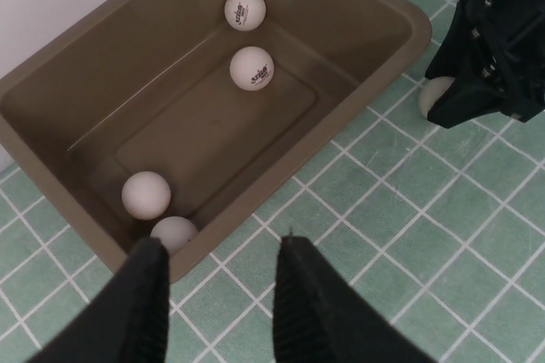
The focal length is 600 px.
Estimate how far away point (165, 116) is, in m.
0.563
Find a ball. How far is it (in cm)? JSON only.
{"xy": [147, 187], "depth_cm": 48.7}
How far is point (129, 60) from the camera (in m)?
0.548
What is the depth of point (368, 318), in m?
0.085
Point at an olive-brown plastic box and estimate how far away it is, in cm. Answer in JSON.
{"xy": [123, 104], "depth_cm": 57.4}
